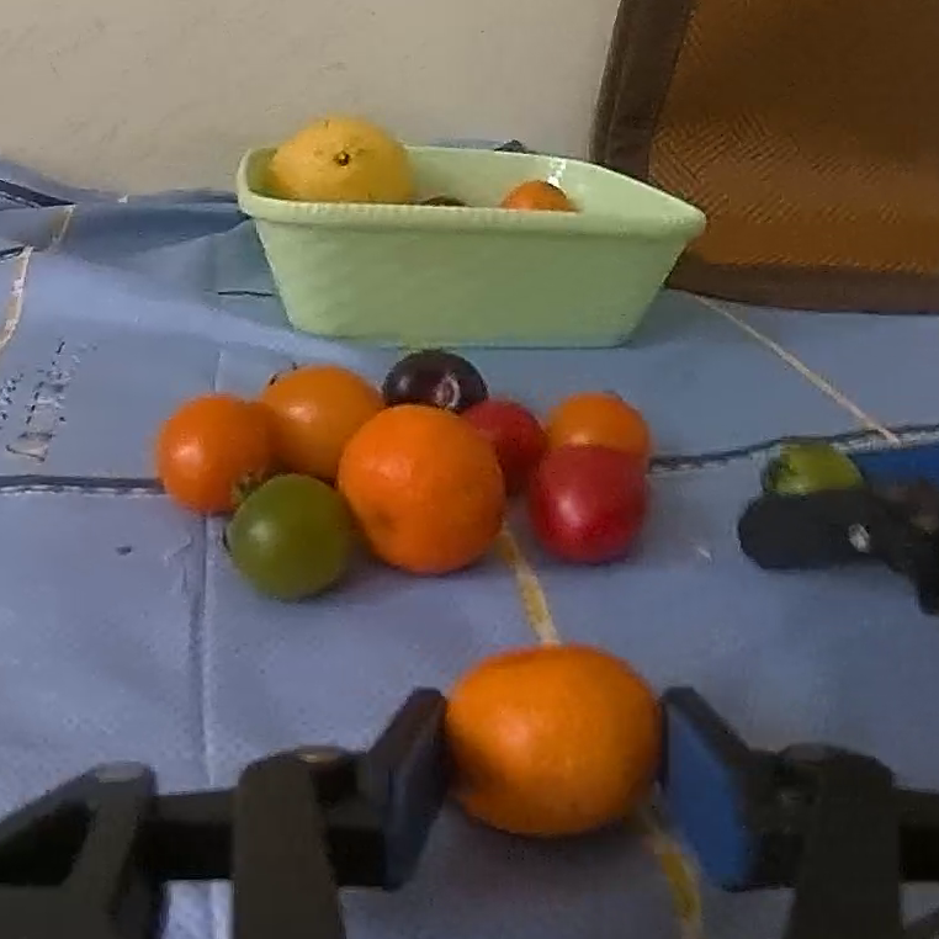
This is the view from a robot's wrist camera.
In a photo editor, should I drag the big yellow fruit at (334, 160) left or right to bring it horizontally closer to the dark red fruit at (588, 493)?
right
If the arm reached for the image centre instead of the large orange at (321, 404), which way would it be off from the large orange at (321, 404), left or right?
right
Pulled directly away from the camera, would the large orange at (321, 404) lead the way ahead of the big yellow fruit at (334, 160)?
no
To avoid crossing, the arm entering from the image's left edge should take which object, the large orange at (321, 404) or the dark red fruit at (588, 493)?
the large orange
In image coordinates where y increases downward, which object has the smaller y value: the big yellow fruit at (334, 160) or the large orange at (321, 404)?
the big yellow fruit
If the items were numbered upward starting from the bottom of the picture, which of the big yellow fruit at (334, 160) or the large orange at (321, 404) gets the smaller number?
the large orange
